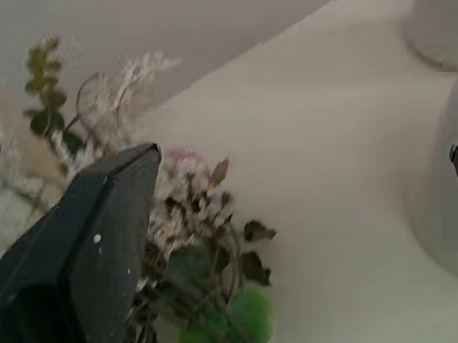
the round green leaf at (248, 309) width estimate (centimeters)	1.7
